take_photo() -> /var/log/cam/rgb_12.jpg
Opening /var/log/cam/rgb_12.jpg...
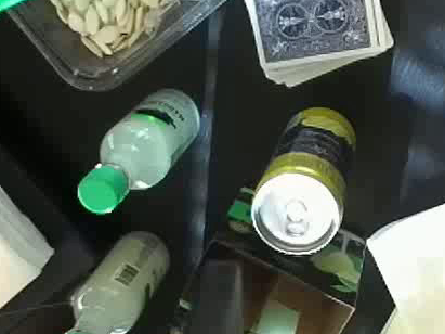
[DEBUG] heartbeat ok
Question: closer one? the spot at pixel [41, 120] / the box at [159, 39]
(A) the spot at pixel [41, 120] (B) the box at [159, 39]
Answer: (B) the box at [159, 39]

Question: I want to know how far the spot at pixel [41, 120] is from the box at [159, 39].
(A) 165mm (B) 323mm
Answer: (A) 165mm

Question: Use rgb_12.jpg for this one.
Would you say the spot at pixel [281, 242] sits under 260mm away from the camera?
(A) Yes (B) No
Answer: (B) No

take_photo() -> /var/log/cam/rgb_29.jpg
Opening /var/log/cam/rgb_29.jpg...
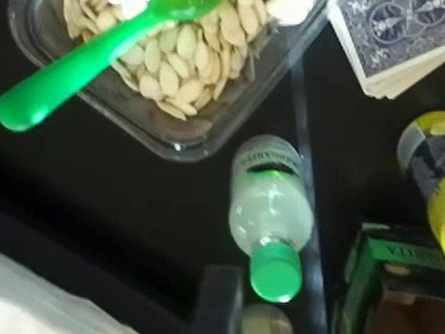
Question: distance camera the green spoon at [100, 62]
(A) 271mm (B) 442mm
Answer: (B) 442mm

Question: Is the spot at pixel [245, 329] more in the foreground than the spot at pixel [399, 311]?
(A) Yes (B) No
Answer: (B) No

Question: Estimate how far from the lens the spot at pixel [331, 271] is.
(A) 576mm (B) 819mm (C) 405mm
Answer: (A) 576mm

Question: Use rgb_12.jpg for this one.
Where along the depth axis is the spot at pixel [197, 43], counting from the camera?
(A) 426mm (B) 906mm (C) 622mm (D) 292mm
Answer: (C) 622mm

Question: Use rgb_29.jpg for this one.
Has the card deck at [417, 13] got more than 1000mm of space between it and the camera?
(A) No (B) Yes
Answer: (A) No

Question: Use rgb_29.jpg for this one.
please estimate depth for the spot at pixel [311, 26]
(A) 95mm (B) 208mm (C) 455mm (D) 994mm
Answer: (C) 455mm

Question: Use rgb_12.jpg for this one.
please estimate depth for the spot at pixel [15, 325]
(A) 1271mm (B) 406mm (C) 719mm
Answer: (C) 719mm

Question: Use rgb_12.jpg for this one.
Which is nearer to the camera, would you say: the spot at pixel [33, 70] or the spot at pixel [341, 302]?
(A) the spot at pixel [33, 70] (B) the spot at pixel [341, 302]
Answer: (B) the spot at pixel [341, 302]

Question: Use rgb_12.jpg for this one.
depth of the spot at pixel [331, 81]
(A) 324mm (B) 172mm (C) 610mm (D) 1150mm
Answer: (C) 610mm

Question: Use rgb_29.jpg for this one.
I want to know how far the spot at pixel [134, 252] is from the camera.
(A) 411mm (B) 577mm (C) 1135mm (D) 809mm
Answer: (B) 577mm

